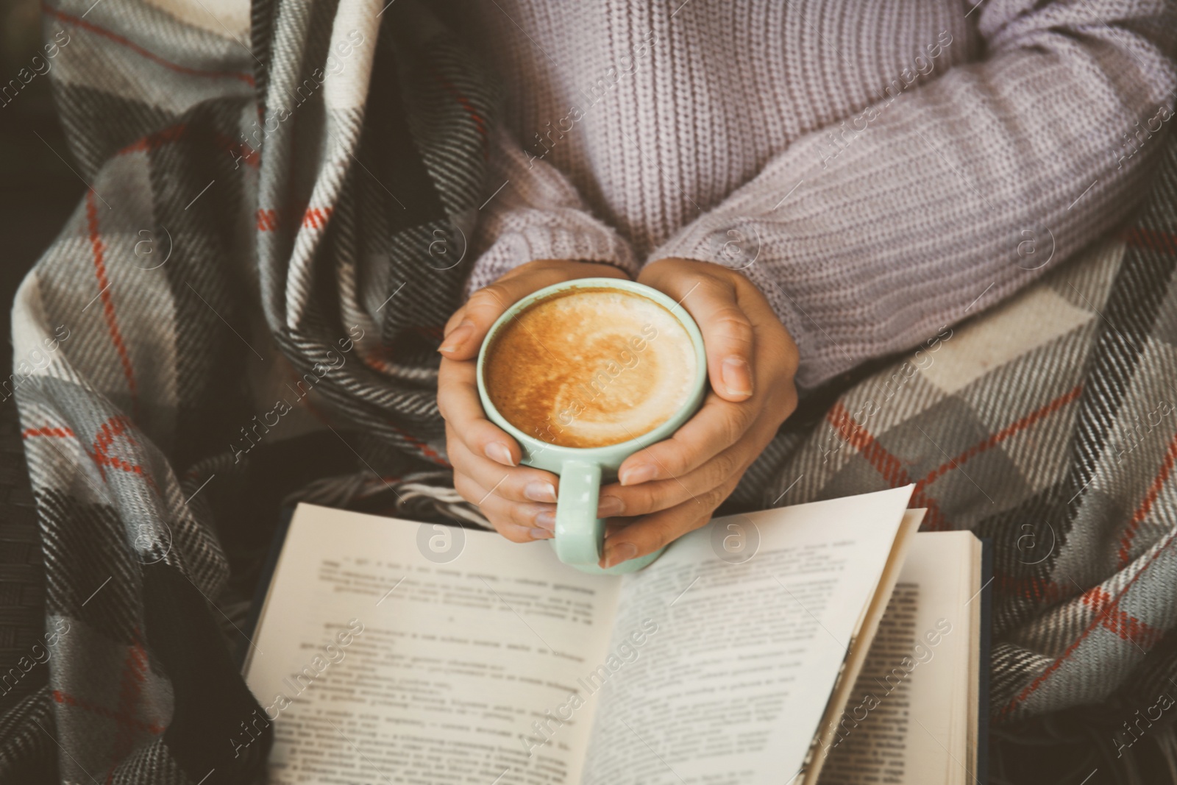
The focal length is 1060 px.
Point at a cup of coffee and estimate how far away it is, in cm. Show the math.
Position in the image: (591, 391)
Edge pixels: (565, 563), (607, 278)
Span in pixels = √((607 - 565)² + (563 - 278)²) = 288 px
Real span ≈ 11.8 cm
Depth = focal length × real span / span in pixels = 1060 × 11.8 / 288 = 43.4 cm
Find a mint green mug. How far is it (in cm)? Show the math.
Position in the image: (591, 459)
Edge pixels: (577, 567), (612, 278)
Span in pixels = √((612 - 577)² + (567 - 278)²) = 291 px
Real span ≈ 11.2 cm
Depth = focal length × real span / span in pixels = 1060 × 11.2 / 291 = 40.8 cm
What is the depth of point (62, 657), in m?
0.451
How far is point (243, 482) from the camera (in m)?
0.549
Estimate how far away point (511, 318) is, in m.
0.447
